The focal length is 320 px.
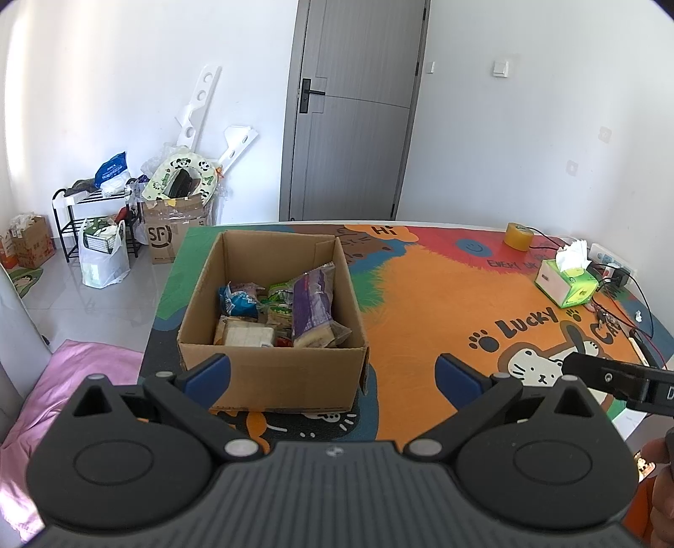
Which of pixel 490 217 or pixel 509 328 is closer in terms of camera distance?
pixel 509 328

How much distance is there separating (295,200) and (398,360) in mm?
1850

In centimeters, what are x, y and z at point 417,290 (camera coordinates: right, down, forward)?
(13.7, 1.4, 50.3)

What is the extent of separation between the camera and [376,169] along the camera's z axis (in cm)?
208.3

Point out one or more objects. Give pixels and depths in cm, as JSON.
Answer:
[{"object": "bright cartoon cat mat", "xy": [421, 304], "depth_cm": 47.4}, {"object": "open cardboard box", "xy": [270, 380], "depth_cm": 25.0}, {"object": "green packet", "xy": [281, 297], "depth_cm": 39.3}, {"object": "pale wrapped block", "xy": [244, 336], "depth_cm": 29.4}, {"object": "green tissue box", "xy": [567, 285], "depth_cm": 48.2}, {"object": "grey door", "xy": [354, 110], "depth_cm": 181.1}]

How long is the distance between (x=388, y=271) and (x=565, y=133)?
0.972m

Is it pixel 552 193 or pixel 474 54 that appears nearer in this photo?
pixel 552 193

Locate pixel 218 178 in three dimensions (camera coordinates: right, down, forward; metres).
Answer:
(-0.646, -0.580, 1.618)

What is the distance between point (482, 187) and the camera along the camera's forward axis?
1353mm

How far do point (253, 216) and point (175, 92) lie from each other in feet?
3.294

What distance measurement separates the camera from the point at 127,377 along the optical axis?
0.555 meters

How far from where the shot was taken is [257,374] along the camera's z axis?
0.245 m

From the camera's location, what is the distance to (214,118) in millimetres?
1616

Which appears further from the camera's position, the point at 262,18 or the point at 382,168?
the point at 382,168

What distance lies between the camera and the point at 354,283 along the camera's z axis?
0.502 meters

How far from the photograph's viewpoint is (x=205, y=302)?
0.301 m

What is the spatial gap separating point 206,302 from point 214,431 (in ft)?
0.864

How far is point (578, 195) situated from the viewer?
2.736 feet
